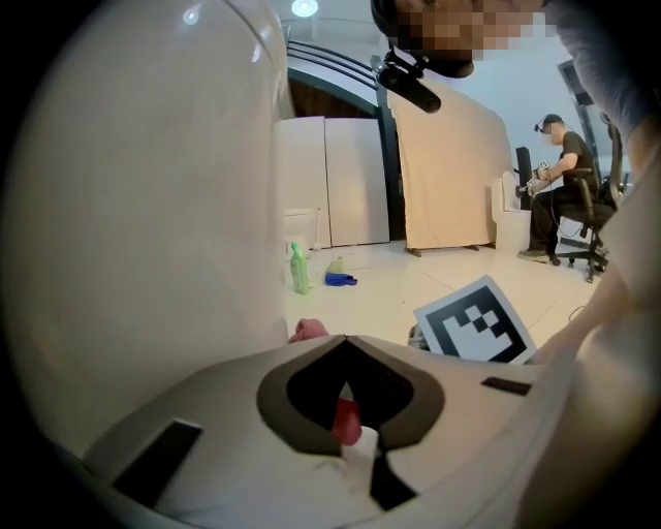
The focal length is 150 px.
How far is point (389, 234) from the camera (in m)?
1.876
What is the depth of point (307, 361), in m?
0.071
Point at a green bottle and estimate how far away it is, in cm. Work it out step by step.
Pixel: (300, 265)
Opposite edges: (295, 243), (302, 293)
Apparent span = sqrt((302 - 295)^2 + (293 - 243)^2) = 50 px
Actual span: about 21.4 cm
Distance = focal length * actual span / apparent span = 150 * 21.4 / 50 = 64.2 cm
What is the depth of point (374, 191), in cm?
176.2
